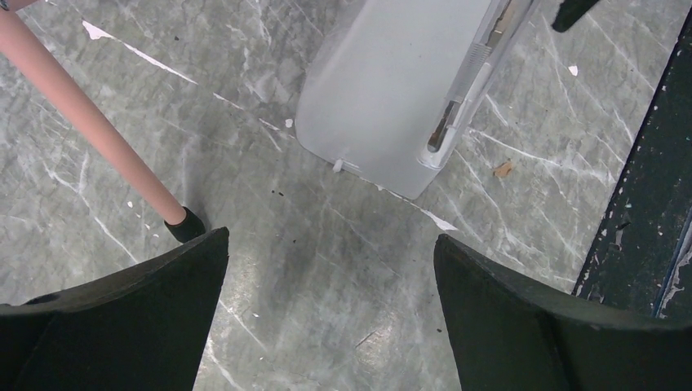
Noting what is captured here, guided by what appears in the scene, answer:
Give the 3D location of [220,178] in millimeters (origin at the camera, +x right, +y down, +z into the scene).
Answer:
(-91, -14, 258)

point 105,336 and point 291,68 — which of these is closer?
point 105,336

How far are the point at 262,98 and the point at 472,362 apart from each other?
23.0cm

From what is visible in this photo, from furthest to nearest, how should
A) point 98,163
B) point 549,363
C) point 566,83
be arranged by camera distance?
1. point 566,83
2. point 98,163
3. point 549,363

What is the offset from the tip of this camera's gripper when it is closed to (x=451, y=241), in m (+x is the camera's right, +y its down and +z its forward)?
(0.046, -0.001, -0.019)

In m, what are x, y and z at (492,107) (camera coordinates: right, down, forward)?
(0.120, -0.073, 0.285)

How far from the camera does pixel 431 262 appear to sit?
263 mm

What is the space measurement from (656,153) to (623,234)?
77 mm

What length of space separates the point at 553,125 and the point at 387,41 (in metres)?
0.186

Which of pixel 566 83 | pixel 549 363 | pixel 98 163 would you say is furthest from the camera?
pixel 566 83

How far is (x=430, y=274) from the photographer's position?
262 millimetres

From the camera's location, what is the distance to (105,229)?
0.246 metres

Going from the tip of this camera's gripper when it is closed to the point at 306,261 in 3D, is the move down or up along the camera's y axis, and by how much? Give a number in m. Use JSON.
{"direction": "down", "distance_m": 0.029}

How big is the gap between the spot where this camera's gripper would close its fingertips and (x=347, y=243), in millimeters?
112

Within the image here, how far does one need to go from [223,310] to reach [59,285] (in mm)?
112

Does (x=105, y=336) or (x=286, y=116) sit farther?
(x=286, y=116)

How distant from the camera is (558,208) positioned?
0.278m

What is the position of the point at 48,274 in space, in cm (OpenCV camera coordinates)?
(-20.3, 5.3, 23.8)

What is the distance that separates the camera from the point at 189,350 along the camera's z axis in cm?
11.3

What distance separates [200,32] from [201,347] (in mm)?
243

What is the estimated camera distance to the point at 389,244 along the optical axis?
10.33 inches

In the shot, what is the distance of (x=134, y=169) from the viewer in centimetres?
18.6

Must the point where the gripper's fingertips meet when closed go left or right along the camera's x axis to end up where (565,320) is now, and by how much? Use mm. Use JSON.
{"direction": "right", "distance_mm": 45}

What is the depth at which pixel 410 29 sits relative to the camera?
17.4cm

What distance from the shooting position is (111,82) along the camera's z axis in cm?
26.0

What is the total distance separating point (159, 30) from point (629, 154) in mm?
392

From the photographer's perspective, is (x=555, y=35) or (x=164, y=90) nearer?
(x=164, y=90)
